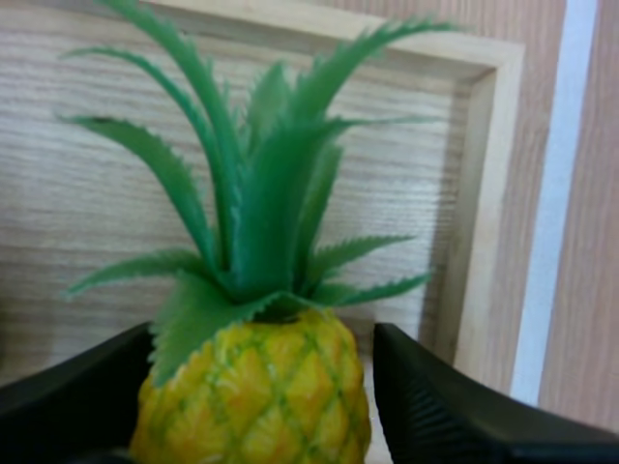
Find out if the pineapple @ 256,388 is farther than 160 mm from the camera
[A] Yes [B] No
[B] No
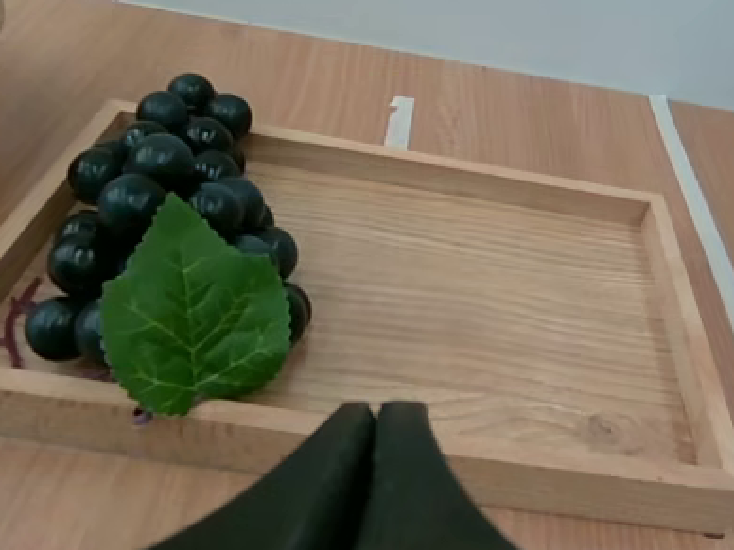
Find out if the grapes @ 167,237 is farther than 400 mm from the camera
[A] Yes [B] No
[B] No
